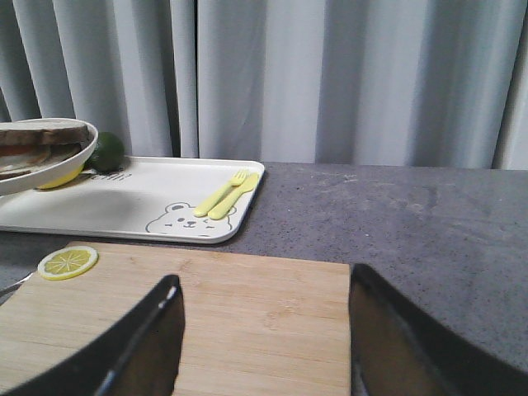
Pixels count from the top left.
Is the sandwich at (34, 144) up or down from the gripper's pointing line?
Move down.
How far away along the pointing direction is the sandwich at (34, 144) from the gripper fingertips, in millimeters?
Looks like 352 millimeters.
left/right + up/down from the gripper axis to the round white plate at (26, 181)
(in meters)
Move 0.246 meters left and 0.070 meters down.
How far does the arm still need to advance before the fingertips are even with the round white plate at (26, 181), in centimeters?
I'd say 29.6 centimeters.
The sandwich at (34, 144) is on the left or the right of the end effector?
I'd say left.
